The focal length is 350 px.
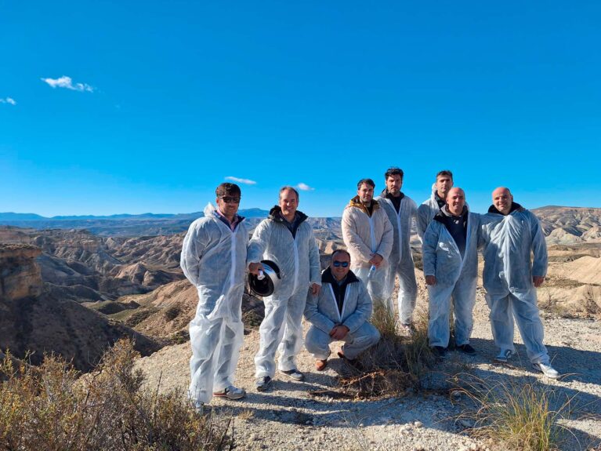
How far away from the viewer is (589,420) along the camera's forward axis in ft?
10.3

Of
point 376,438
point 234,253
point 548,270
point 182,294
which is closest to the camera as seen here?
point 376,438

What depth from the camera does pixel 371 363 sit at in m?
4.12

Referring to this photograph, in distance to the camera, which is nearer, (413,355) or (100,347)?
(413,355)

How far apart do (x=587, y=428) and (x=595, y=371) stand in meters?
1.71

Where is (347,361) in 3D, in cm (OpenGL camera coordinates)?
(59, -171, -438)

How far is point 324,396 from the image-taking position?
3.87m

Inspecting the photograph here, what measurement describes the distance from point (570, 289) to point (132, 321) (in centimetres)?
2748

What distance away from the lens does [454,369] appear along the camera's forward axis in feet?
13.5

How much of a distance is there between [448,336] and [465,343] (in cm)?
37

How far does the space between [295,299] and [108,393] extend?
2.24 metres

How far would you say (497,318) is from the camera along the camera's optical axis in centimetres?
445

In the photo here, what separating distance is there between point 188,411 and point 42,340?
2437cm

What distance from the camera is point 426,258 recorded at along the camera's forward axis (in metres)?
4.48

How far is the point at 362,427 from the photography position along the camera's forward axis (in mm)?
3242

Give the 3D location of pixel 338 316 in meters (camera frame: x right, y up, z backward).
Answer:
(0.46, -1.10, -4.22)

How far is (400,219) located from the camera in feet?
17.2

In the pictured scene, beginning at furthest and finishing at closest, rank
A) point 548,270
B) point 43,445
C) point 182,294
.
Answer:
point 182,294 → point 548,270 → point 43,445

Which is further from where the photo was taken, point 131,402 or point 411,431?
point 411,431

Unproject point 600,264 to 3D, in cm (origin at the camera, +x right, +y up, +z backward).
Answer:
(1444, -190, -1678)

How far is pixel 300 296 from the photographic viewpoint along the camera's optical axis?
4203 mm

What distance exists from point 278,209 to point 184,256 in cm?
119

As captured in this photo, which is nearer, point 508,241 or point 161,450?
point 161,450
